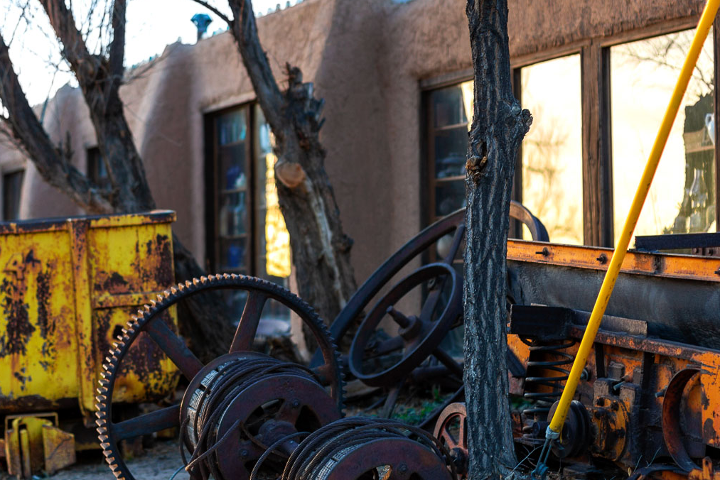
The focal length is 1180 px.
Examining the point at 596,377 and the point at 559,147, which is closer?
the point at 596,377

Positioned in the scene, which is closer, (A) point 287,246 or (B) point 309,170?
(B) point 309,170

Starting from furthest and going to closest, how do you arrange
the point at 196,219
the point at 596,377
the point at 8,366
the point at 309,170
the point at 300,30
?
the point at 196,219, the point at 300,30, the point at 309,170, the point at 8,366, the point at 596,377

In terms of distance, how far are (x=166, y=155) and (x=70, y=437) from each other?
6.09m

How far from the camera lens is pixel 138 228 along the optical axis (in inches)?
272

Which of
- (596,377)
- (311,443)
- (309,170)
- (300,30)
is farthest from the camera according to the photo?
(300,30)

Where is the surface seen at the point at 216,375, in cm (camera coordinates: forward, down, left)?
(529, 60, 64)

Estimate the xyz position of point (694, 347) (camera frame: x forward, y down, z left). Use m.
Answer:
(4.80, 0.43, -1.35)

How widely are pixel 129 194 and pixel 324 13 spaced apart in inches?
90.0

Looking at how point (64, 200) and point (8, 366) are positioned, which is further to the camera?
point (64, 200)

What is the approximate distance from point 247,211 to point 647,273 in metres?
7.09

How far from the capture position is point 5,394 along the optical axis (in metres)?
6.74

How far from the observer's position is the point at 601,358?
5.38 meters

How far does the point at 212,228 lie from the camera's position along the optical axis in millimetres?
12466

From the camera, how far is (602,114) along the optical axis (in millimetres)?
8129

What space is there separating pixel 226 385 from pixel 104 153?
14.3ft

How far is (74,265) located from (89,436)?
104 centimetres

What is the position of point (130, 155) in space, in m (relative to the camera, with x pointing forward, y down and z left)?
(9.17, -0.66, 1.79)

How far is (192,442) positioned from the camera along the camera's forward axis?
17.5 feet

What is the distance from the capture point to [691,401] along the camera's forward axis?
483cm

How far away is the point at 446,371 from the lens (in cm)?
709

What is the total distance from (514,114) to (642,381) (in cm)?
126

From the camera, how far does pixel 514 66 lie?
8.85 metres
